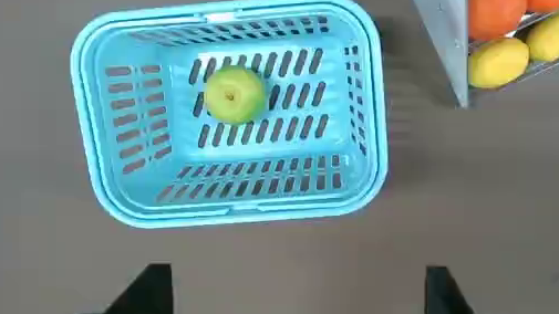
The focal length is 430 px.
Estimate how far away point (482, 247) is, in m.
0.66
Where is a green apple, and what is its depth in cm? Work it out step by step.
Pixel: (236, 95)
Edge pixels: (205, 88), (263, 101)
Size in pixels = sqrt((263 - 205)**2 + (101 - 88)**2) = 59 px
True size ~ 7.7 cm
Distance = focal length * true size / size in pixels = 430 * 7.7 / 59 = 56.1 cm
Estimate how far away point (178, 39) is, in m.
0.54
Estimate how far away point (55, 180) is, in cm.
65.0
